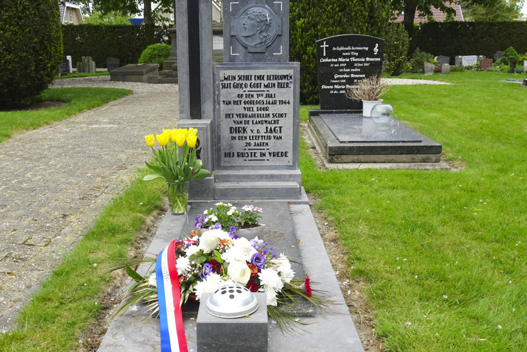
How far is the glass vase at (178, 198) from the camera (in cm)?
469.5
